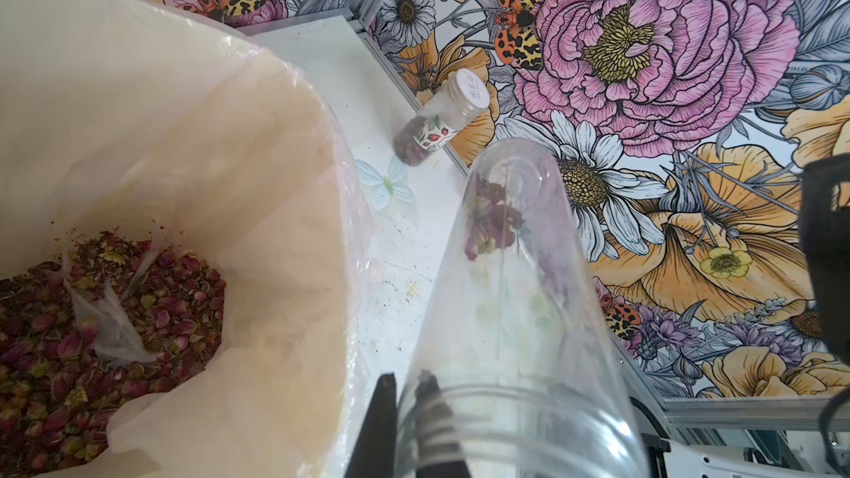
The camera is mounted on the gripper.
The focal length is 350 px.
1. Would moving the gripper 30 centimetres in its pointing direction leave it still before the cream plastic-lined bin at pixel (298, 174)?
no
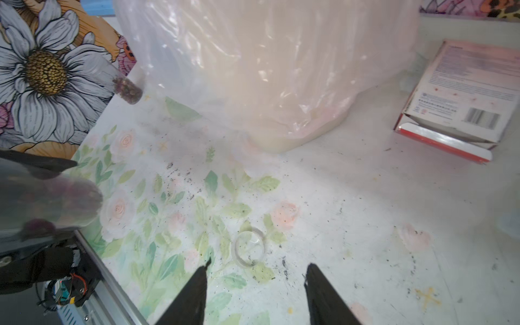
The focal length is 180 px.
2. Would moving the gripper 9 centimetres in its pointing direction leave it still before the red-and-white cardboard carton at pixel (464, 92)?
yes
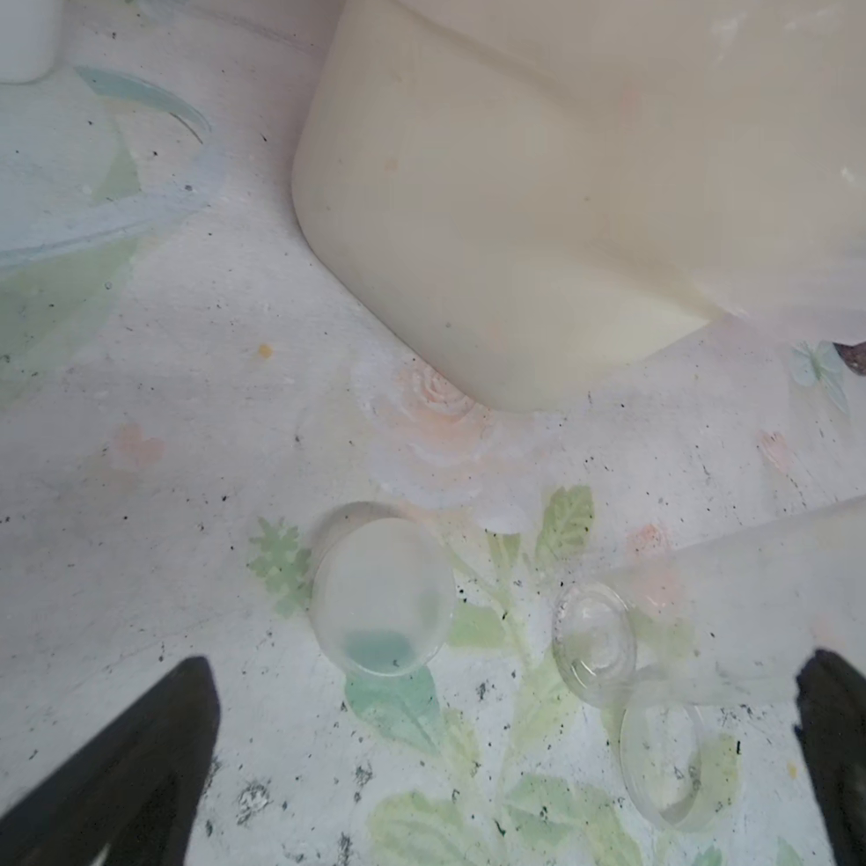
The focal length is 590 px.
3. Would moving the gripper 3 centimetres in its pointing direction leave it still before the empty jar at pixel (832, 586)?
yes
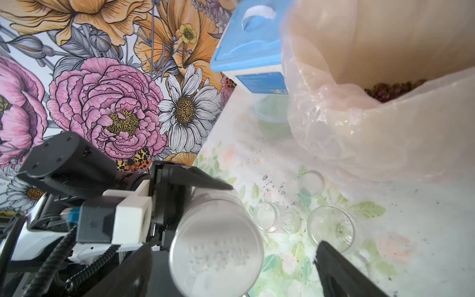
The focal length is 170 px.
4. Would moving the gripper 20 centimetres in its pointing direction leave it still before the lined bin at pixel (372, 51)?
yes
